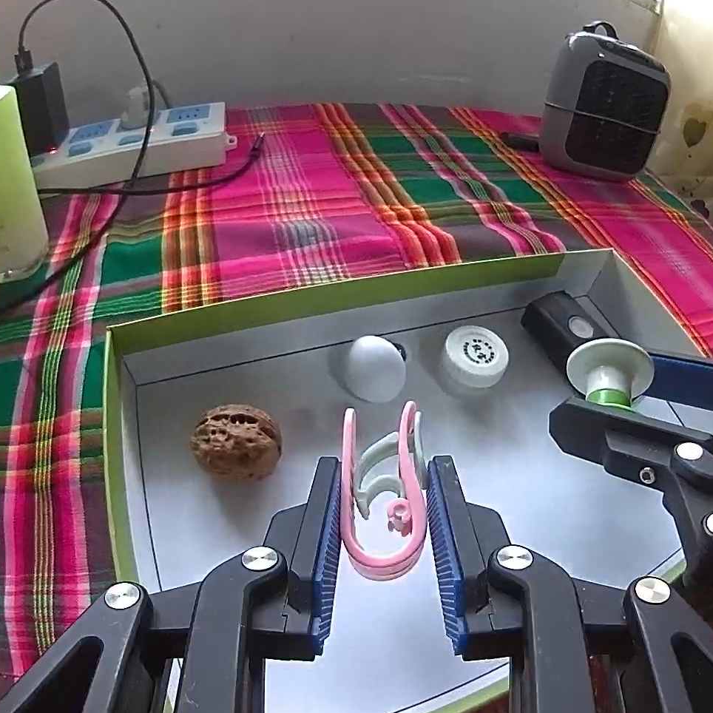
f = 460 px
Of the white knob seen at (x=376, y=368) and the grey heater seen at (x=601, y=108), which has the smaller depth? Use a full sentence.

Of the white knob seen at (x=376, y=368) and the grey heater seen at (x=601, y=108), nearest the camera position is the white knob.

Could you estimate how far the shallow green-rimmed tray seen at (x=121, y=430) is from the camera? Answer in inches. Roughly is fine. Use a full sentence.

The shallow green-rimmed tray seen at (x=121, y=430) sits 5 inches from the camera.

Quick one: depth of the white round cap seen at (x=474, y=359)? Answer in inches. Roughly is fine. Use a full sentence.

The white round cap seen at (x=474, y=359) has a depth from the camera of 7 inches.

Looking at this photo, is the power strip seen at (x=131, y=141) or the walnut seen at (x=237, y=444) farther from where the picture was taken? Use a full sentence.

In terms of distance to the camera, between the power strip seen at (x=131, y=141) and the walnut seen at (x=237, y=444) the larger belongs to the power strip.

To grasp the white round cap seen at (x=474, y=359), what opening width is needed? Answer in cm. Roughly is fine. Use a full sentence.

The width across the white round cap seen at (x=474, y=359) works out to 3 centimetres.

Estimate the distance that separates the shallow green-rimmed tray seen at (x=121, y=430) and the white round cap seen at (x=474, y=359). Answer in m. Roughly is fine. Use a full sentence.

In the real scene, the shallow green-rimmed tray seen at (x=121, y=430) and the white round cap seen at (x=474, y=359) are separated by 0.13 metres, point to point.

